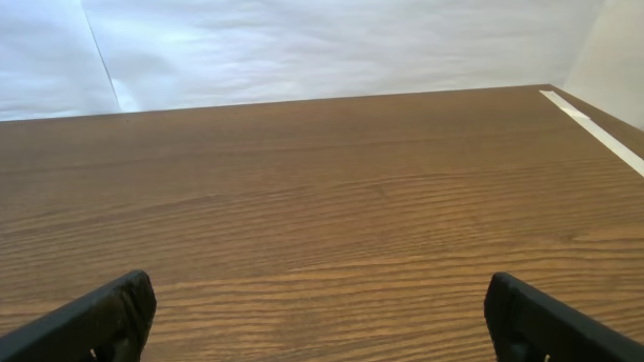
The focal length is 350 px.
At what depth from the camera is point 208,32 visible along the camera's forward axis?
0.53 metres

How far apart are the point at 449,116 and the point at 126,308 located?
22.17 inches

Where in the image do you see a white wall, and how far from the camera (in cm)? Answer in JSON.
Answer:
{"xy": [320, 39], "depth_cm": 56.6}

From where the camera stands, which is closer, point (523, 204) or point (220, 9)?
point (523, 204)

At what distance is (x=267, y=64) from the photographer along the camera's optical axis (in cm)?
57.6

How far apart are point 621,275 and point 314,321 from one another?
27.2 centimetres

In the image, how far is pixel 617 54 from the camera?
2.220 ft

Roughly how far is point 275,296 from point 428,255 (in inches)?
5.75

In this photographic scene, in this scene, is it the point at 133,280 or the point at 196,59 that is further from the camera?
the point at 196,59

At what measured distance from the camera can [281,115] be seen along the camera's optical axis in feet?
1.88

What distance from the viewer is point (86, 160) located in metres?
0.46

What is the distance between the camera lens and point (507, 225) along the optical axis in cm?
35.5

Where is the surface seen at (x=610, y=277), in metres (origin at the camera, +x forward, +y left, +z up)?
(0.301, -0.253, -0.084)

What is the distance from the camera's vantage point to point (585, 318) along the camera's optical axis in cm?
7.1

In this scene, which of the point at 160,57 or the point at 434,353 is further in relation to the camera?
the point at 160,57

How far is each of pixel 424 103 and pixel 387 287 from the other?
408mm

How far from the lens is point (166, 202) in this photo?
388 millimetres

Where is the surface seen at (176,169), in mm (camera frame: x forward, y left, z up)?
(442, 188, 14)
